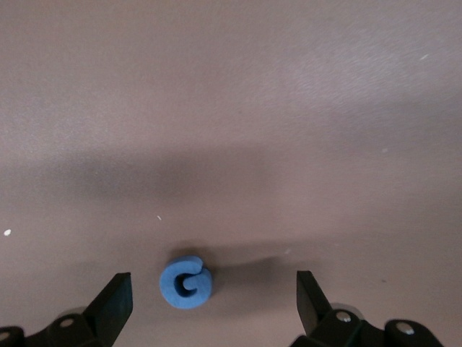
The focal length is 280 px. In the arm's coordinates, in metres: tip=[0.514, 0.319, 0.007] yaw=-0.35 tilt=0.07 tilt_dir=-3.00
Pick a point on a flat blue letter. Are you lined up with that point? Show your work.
Flat blue letter: at (185, 282)
Going straight down, the gripper lands at: (216, 267)
Error right in the picture ≈ -0.018 m
Error up in the picture ≈ -0.006 m
Picture right, in the arm's axes = (cos(yaw), sin(yaw)) = (cos(-0.35), sin(-0.35)) = (0.939, -0.343)
Picture up, in the arm's axes = (-sin(yaw), cos(yaw)) = (0.343, 0.939)
Move = error right × picture right + error up × picture up = -0.018 × (0.939, -0.343) + (-0.006) × (0.343, 0.939) = (-0.019, 0.001) m
New position = tip + move = (0.514, 0.319) + (-0.019, 0.001) = (0.495, 0.320) m
Length of the move = √((-0.019)² + 0.001²) = 0.019 m
Lined up (within 0.02 m)? 0.019 < 0.02, so yes
